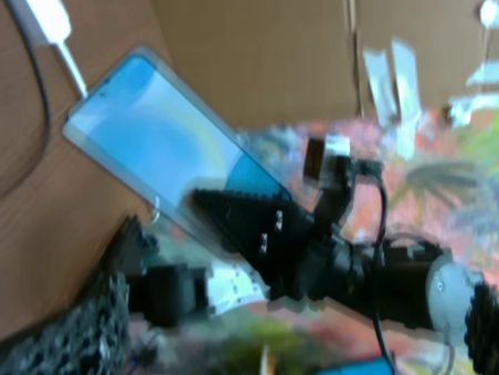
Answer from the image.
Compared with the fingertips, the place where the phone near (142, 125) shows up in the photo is higher.
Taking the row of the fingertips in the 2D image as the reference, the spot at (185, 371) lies below it.
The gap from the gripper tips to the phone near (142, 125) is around 19.9 centimetres.
